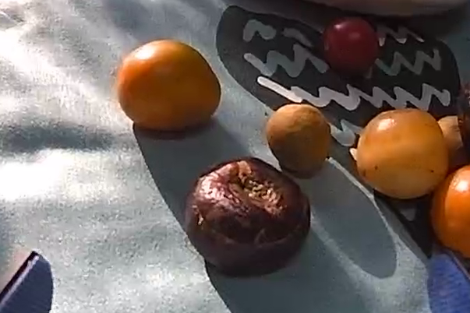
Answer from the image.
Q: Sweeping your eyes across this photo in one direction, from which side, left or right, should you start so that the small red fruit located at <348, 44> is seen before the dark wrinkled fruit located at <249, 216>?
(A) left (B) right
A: B
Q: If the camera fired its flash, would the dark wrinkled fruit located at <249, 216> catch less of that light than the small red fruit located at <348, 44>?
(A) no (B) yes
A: A
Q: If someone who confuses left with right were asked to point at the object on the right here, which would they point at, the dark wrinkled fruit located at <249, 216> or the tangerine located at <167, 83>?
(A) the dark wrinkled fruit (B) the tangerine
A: B
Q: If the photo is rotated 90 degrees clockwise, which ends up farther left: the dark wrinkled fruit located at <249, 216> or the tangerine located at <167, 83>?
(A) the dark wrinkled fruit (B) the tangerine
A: A
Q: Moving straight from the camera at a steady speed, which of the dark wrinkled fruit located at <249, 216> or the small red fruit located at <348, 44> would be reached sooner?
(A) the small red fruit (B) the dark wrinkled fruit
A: B
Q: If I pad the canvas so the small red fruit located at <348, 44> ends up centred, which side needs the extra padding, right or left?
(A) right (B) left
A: A
